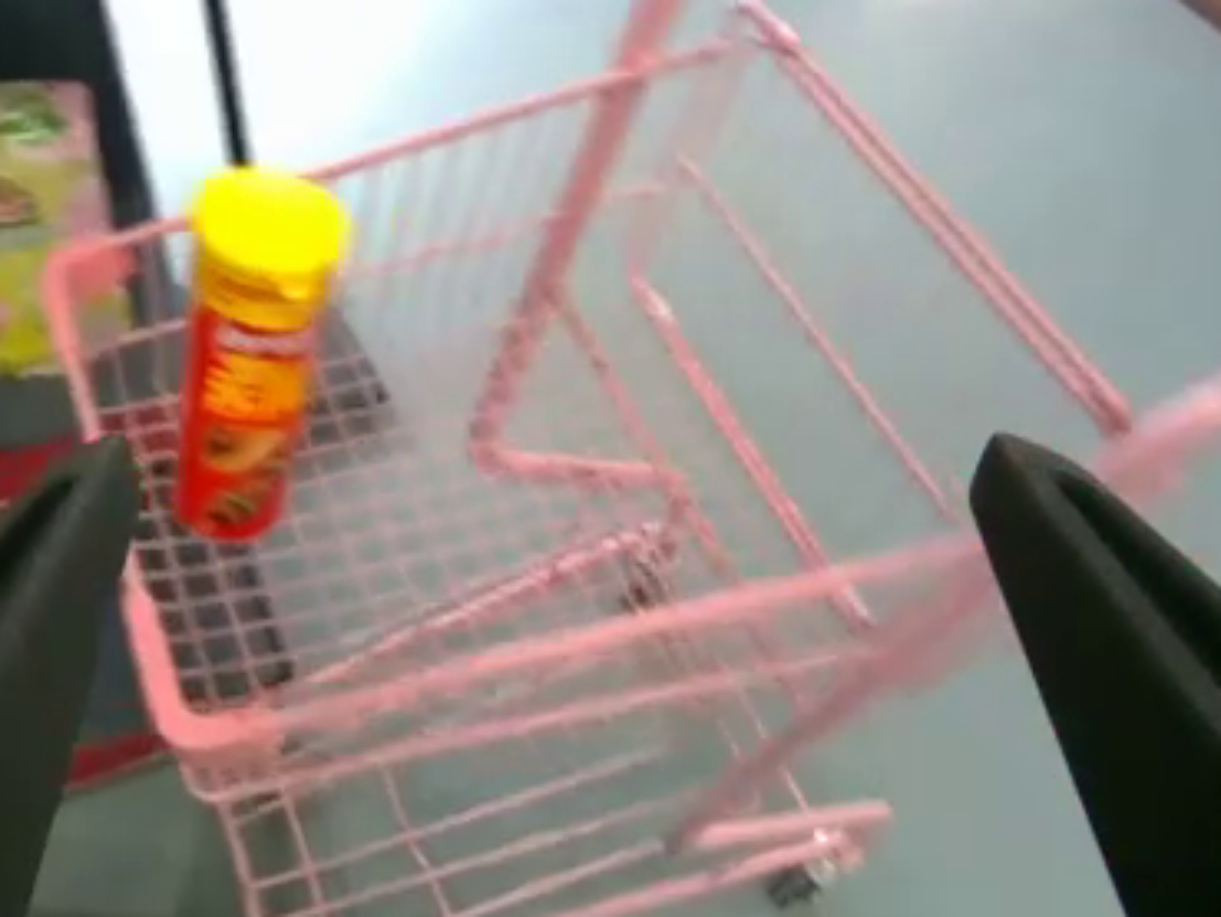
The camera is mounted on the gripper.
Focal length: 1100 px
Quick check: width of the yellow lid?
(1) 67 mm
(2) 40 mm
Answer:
1
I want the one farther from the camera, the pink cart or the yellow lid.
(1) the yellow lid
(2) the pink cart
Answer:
2
